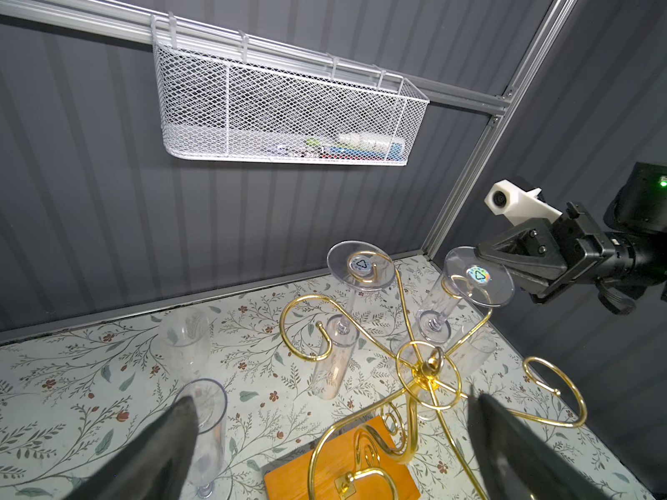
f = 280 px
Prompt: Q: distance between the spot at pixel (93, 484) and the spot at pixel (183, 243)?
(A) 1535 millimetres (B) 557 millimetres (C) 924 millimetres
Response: (B) 557 millimetres

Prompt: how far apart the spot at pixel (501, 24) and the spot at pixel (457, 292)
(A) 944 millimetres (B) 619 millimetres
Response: (B) 619 millimetres

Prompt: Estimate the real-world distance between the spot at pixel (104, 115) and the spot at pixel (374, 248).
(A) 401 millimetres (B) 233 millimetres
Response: (A) 401 millimetres

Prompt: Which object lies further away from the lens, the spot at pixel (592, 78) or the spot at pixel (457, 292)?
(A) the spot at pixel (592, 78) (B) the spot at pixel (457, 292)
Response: (A) the spot at pixel (592, 78)

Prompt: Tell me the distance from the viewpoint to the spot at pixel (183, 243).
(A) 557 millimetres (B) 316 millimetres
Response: (A) 557 millimetres

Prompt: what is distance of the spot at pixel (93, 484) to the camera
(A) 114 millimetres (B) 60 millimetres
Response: (B) 60 millimetres

